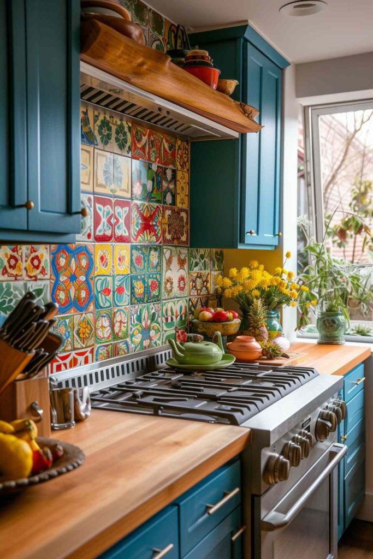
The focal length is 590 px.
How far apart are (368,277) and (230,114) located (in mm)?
1680

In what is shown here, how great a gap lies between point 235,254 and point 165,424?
1.80 m

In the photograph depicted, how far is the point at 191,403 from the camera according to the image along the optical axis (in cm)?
189

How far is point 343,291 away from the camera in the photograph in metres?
3.64

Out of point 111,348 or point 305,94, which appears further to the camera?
point 305,94

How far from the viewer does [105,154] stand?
229 cm

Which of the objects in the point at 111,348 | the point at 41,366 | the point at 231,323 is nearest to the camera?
the point at 41,366

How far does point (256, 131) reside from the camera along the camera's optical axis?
262 cm

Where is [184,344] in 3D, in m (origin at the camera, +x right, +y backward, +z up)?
(-0.01, -2.43, -0.27)

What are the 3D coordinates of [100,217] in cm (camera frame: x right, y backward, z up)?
(-34, -228, 24)

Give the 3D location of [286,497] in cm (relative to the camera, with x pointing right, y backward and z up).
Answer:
(32, -187, -69)

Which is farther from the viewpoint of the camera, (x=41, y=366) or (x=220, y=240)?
(x=220, y=240)

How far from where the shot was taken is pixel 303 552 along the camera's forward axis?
206 cm

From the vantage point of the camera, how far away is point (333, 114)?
3.76m

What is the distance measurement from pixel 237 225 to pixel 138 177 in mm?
562

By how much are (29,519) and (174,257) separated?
185 cm

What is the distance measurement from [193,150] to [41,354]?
173cm

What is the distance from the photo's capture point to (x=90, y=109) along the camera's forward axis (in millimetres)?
2189

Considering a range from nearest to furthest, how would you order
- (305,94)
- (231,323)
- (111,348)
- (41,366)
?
(41,366)
(111,348)
(231,323)
(305,94)

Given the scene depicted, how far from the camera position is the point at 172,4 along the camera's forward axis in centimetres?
255

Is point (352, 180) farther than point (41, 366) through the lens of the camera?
Yes

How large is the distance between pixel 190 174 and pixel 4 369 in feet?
5.76

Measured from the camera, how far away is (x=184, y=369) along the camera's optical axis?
2.39 m
